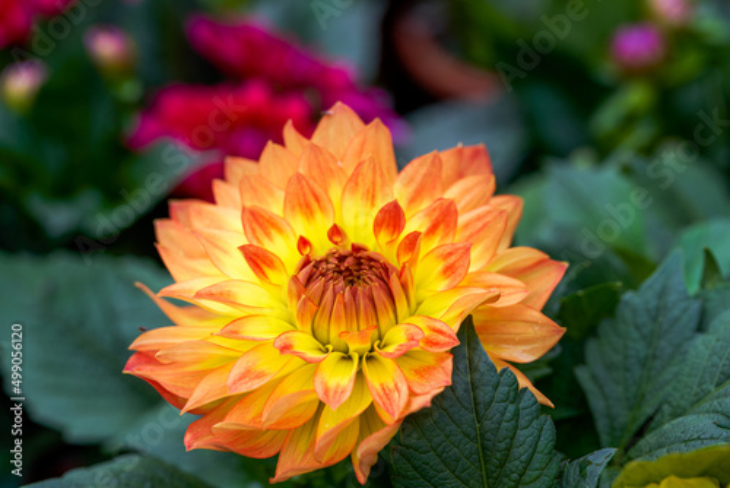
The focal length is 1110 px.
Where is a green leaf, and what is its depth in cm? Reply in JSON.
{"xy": [638, 354], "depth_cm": 29.7}
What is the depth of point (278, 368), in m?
0.252
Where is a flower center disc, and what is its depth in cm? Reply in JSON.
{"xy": [349, 294], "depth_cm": 26.1}
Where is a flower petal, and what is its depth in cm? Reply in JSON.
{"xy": [516, 332], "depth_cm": 25.8}
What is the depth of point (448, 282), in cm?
25.7
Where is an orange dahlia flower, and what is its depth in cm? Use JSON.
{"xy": [339, 292], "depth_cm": 26.1}
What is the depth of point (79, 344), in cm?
40.7
